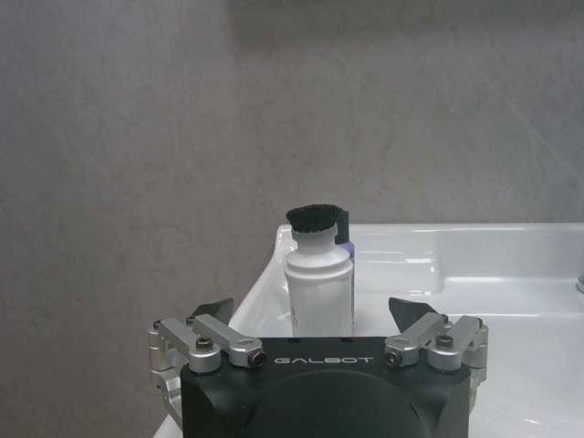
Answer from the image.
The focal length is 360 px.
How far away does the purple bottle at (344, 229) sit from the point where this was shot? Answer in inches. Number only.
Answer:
12.6
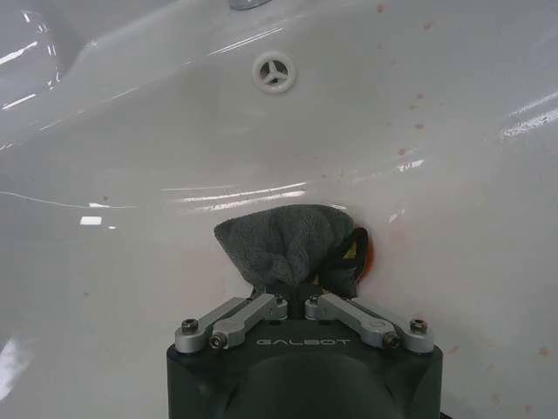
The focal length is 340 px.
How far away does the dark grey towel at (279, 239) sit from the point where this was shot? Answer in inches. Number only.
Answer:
8.1
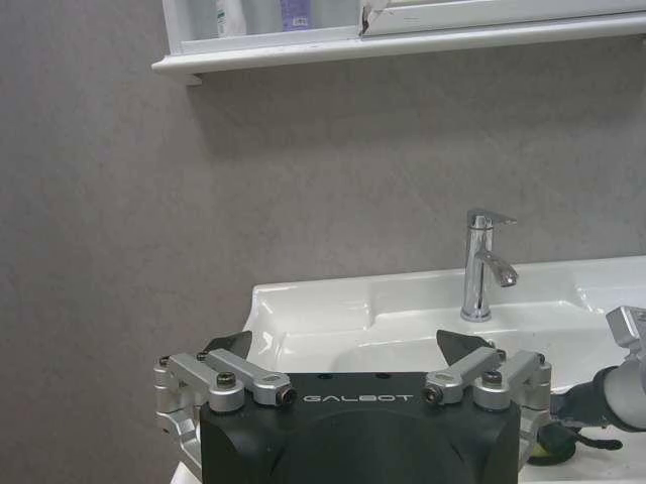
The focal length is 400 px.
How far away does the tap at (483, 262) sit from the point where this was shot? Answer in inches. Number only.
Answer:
25.5
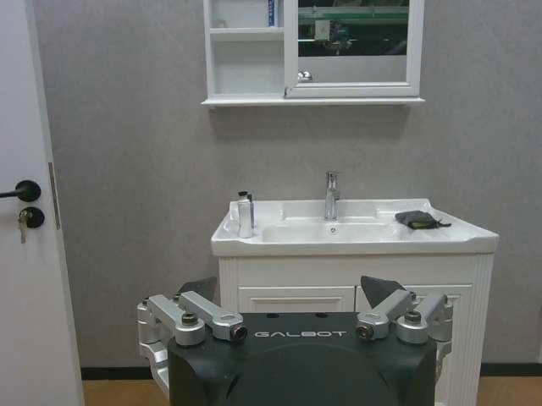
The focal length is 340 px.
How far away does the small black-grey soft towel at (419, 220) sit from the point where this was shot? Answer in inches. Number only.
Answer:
45.1
